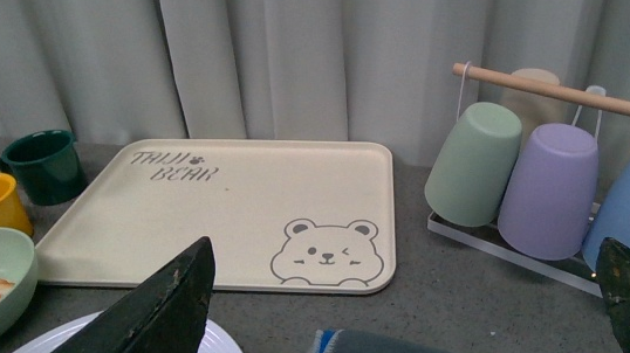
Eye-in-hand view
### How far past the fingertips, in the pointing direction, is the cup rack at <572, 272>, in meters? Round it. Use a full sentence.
The axial distance from the jaws to the cup rack at <572, 272> is 0.25m.

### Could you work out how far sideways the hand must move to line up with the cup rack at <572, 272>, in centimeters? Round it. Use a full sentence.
The off-center distance of the cup rack at <572, 272> from the gripper centerline is 20cm to the right.

